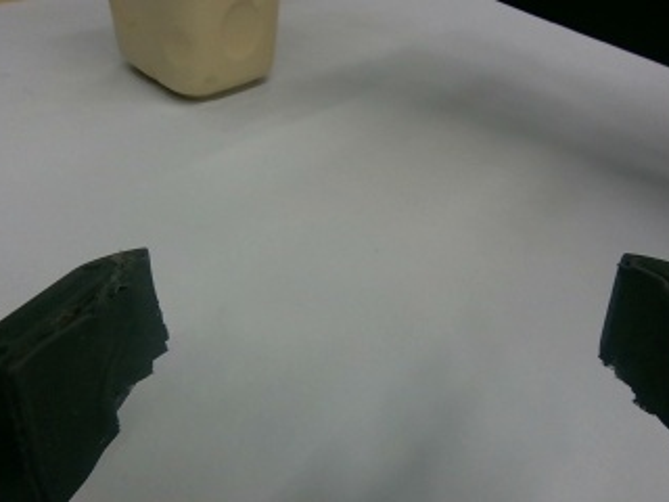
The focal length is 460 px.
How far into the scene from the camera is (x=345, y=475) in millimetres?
144

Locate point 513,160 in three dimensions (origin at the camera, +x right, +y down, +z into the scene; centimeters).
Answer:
(11.8, -6.0, 29.8)

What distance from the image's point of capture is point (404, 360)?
17.7 cm

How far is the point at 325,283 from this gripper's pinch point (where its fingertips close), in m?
0.09

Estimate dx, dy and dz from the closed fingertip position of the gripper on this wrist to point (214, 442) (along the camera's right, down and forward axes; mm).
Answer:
(-48, 53, 31)

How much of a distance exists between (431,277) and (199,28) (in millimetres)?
184

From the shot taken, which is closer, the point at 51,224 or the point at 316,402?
the point at 316,402

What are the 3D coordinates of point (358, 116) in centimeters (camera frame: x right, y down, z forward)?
(1.6, -9.1, 30.7)

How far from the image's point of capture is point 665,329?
7.2cm

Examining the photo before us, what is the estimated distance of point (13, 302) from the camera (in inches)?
6.58

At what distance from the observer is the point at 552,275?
226mm

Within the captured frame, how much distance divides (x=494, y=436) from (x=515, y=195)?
0.16 meters

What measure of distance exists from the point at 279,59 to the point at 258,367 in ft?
0.86

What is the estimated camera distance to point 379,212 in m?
0.24

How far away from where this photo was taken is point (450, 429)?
0.16 metres

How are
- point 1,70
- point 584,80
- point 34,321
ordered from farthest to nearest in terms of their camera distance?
1. point 584,80
2. point 1,70
3. point 34,321

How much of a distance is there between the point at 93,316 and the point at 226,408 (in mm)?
97

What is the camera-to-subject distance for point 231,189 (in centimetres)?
23.3

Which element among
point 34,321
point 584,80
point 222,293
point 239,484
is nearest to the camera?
point 34,321

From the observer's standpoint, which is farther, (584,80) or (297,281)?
(584,80)

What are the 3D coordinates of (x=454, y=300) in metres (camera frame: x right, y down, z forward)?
(0.054, 0.022, 0.203)

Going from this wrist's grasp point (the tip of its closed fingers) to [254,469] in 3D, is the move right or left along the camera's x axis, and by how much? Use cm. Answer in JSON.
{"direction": "left", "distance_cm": 3.5}

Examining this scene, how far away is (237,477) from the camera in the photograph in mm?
138

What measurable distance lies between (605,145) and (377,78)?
0.585ft

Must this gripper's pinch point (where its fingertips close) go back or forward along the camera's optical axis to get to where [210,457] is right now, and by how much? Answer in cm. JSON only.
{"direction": "forward", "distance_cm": 2.8}

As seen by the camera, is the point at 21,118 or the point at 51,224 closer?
the point at 51,224

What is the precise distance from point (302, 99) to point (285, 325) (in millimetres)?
186
